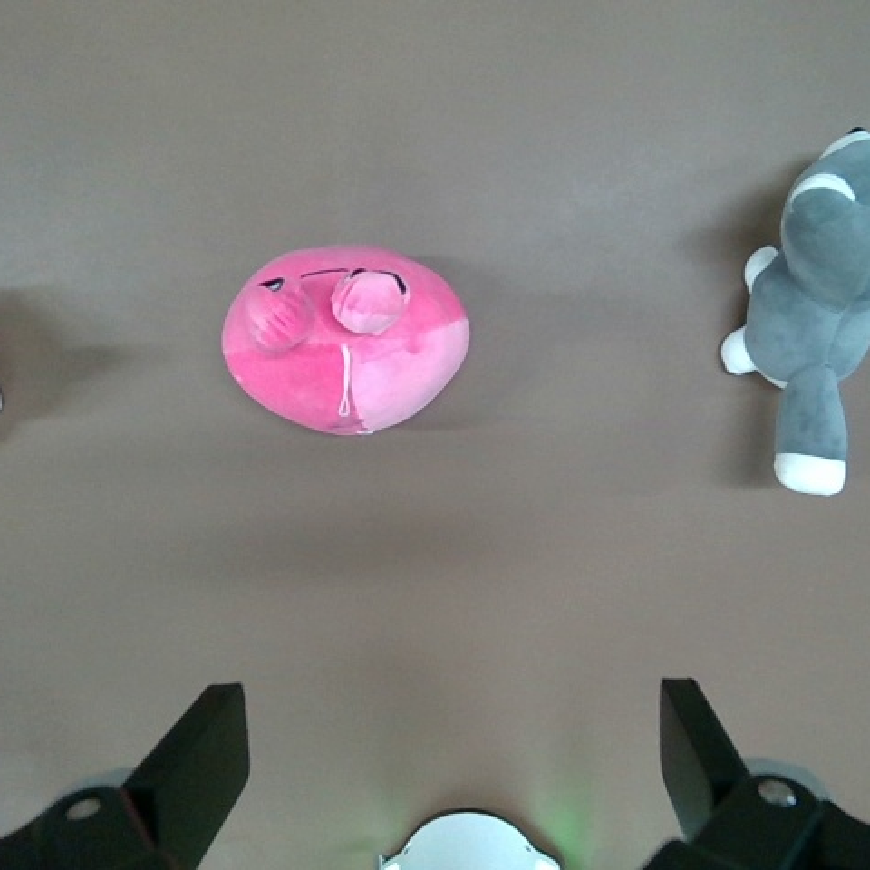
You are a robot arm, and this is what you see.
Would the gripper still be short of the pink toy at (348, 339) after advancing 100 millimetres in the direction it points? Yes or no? Yes
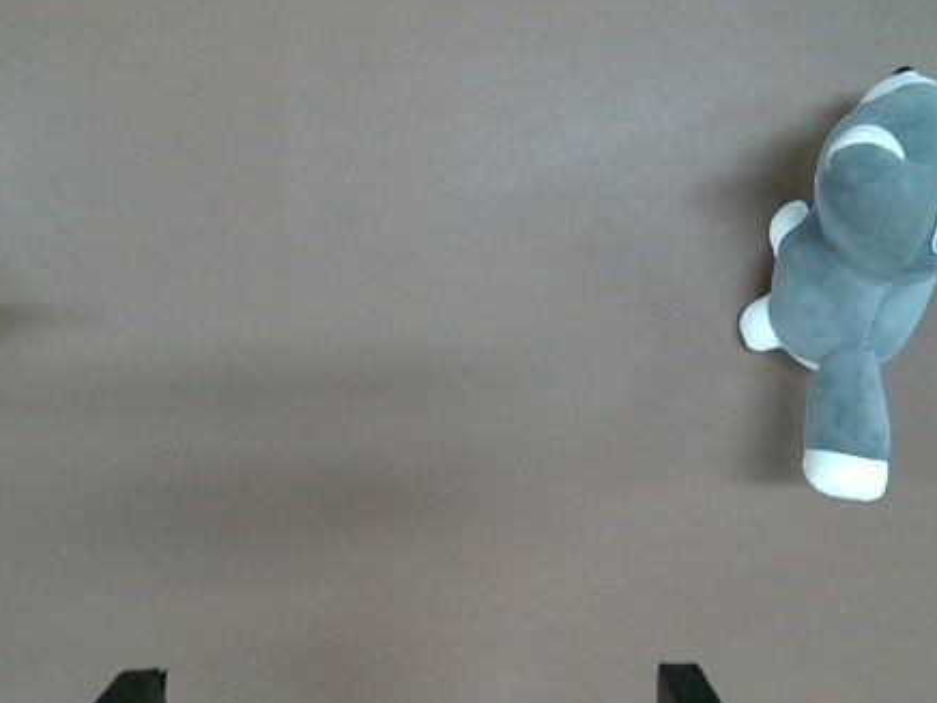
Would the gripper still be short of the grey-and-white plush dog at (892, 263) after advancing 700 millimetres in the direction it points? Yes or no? No
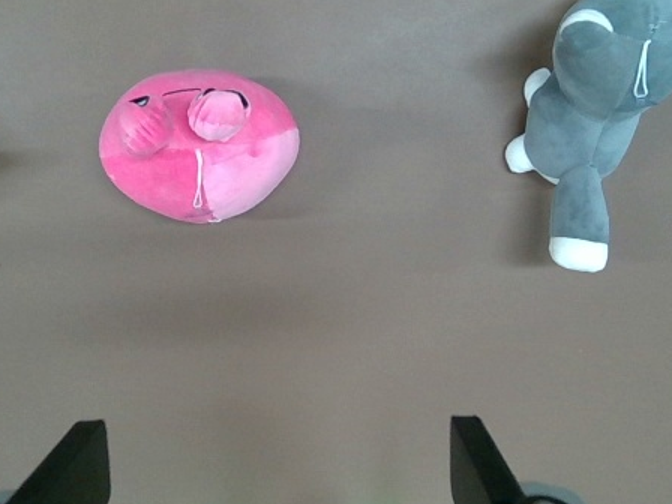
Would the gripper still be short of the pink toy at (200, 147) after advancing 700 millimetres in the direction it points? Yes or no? No
